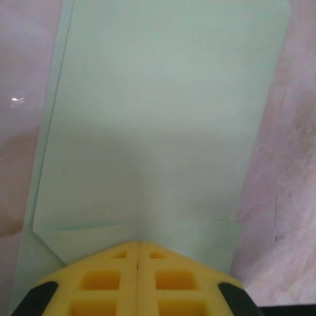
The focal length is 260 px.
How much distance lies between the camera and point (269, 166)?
143mm

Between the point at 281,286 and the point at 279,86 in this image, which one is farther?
the point at 281,286

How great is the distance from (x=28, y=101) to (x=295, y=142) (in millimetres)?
146

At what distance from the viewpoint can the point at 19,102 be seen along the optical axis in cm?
5.8

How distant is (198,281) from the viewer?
2.60 inches

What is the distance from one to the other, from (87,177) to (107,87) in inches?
1.03

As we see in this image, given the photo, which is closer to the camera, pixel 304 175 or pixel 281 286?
pixel 304 175

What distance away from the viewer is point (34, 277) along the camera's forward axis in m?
0.071

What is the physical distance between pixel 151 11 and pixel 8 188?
2.49 inches

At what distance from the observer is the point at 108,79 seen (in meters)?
0.072

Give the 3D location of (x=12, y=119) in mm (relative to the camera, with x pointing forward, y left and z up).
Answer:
(58, 34, 9)

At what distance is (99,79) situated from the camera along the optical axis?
0.230ft

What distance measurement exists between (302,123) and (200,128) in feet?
0.284

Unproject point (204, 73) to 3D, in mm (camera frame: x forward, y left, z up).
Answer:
(95, -17, 31)

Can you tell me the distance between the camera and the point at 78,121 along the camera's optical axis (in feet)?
0.226

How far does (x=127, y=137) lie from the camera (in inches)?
3.15

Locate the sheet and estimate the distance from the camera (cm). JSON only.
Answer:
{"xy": [160, 119], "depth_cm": 8.7}

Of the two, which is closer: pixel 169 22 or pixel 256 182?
pixel 169 22
